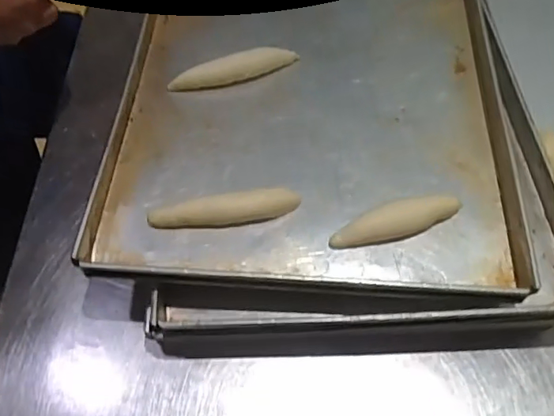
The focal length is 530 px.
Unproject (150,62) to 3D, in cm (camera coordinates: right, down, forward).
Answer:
(-13.7, -15.8, 57.7)

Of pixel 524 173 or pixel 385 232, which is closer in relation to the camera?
pixel 385 232

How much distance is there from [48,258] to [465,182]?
412 millimetres

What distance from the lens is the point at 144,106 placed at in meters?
0.544

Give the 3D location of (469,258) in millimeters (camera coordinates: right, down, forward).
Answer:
(171, 44, 467)

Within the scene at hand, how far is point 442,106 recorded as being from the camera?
0.551 m

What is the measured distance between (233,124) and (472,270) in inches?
10.57

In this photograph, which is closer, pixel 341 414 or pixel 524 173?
pixel 341 414

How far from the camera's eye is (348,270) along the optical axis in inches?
18.18

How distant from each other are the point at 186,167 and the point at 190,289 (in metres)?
0.124

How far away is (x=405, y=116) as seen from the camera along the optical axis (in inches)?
21.59

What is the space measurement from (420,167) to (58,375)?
0.386 meters

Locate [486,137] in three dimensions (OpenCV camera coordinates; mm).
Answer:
(211, -71, 531)

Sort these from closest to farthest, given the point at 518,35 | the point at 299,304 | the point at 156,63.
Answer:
the point at 299,304, the point at 156,63, the point at 518,35

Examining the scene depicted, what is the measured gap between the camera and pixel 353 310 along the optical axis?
460mm

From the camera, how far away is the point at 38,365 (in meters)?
0.475

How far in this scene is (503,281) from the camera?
456mm

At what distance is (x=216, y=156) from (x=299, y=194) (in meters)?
0.092

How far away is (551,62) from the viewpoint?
2.299 feet

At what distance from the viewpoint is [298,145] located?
52.8 centimetres

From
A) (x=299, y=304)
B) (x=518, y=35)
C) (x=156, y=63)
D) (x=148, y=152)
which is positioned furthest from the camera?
(x=518, y=35)

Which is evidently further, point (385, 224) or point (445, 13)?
point (445, 13)

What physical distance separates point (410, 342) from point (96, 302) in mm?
293
